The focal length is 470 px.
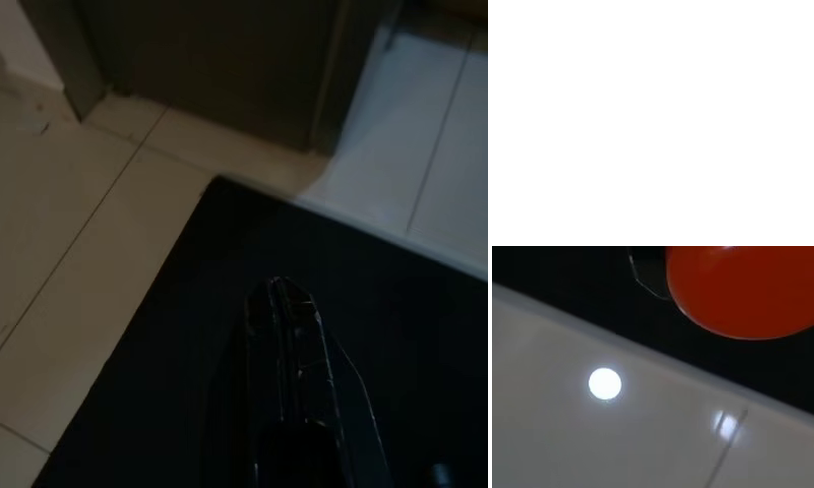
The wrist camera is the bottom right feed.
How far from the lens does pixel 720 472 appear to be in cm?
72.1

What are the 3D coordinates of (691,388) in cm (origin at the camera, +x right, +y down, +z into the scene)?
(5.5, 2.9, 64.7)

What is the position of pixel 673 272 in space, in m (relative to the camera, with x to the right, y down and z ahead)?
(0.003, -0.013, 0.066)

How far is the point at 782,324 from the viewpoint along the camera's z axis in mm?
71

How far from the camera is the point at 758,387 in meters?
0.65

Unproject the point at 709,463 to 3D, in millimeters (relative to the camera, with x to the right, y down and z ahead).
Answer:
(87, 146, 713)

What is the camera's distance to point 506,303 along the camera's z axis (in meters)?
0.61

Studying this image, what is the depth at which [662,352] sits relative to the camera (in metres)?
0.62

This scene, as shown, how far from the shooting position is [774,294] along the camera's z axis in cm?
6.6

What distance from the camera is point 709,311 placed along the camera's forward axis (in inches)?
2.75

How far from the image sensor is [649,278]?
82 millimetres

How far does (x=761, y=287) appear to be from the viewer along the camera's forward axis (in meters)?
0.07
